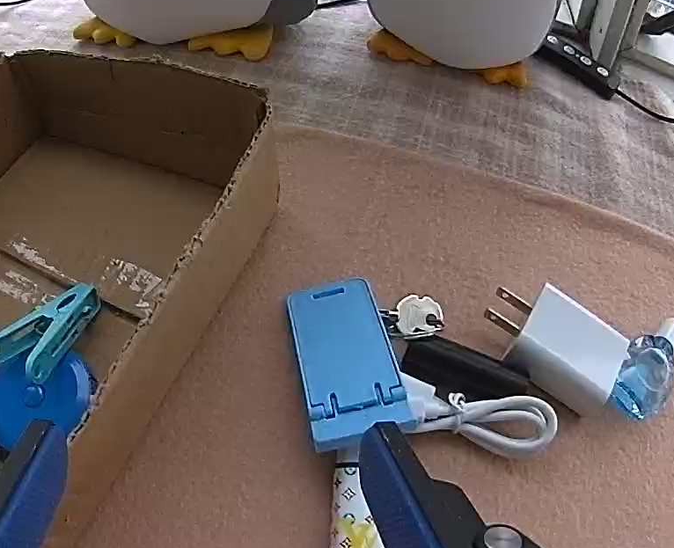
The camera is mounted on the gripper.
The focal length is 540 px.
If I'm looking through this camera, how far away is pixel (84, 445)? 13.9 centimetres
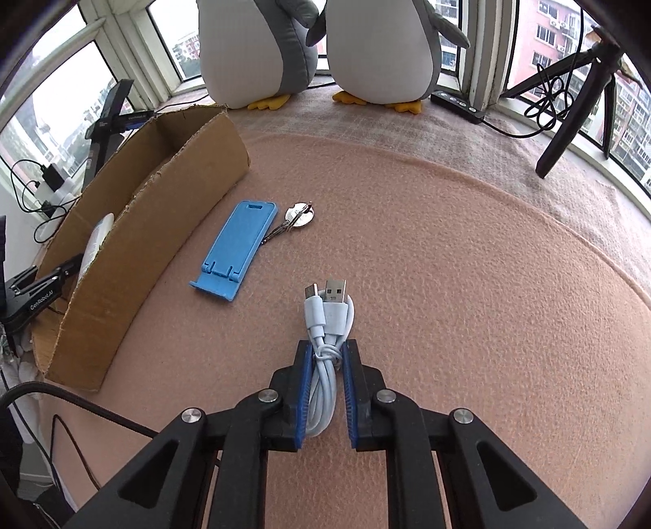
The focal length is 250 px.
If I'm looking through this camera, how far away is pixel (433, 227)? 15.1 centimetres
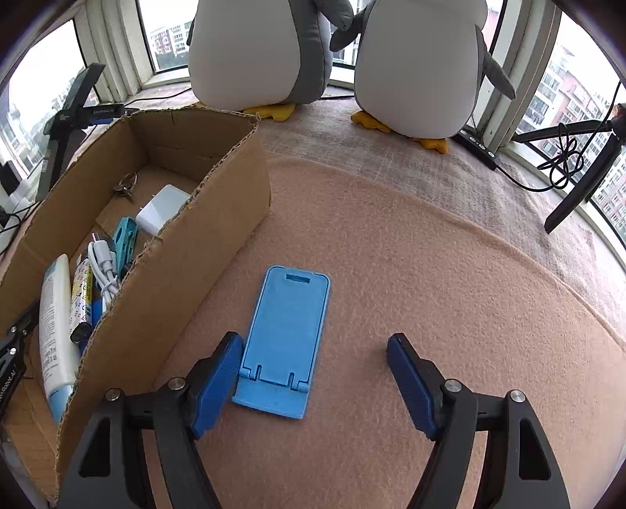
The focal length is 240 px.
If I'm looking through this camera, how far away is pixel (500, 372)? 10.9 centimetres
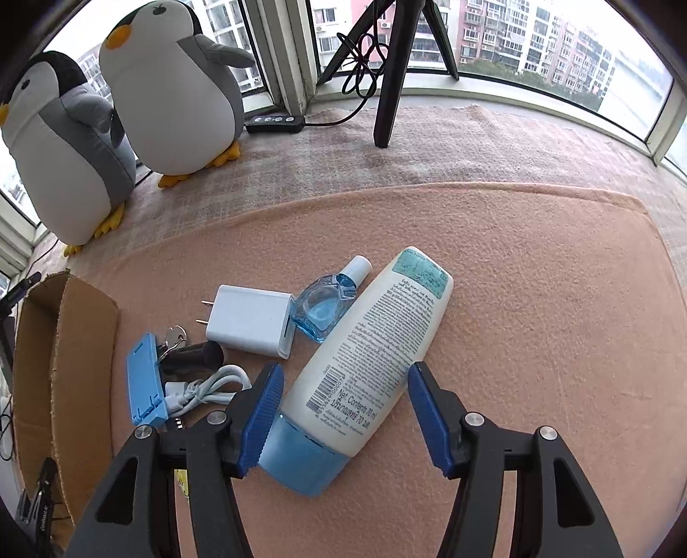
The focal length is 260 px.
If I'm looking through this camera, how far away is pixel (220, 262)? 17.8 centimetres
